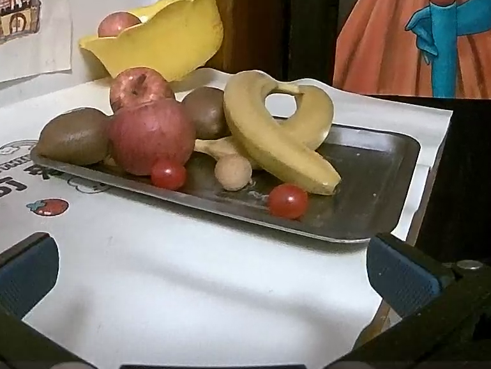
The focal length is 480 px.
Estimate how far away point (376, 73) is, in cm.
99.6
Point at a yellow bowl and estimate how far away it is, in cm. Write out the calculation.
Location: (180, 34)
Opposite edges: (105, 68), (220, 14)
Apparent size = √((220 - 105)² + (68 - 14)²) = 127 px
Real size ≈ 16.7 cm
Depth = focal length × real size / apparent size = 480 × 16.7 / 127 = 63.1 cm
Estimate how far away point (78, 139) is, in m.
0.377
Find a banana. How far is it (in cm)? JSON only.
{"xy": [265, 138], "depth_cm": 34.7}
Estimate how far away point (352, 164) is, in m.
0.389
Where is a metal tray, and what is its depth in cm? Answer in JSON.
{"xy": [375, 164], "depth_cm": 38.8}
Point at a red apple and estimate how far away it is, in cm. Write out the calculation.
Location: (137, 86)
Opposite edges: (109, 93), (166, 80)
Apparent size = √((166 - 109)² + (93 - 80)²) = 58 px
Real size ≈ 5.8 cm
Depth = focal length × real size / apparent size = 480 × 5.8 / 58 = 48.0 cm
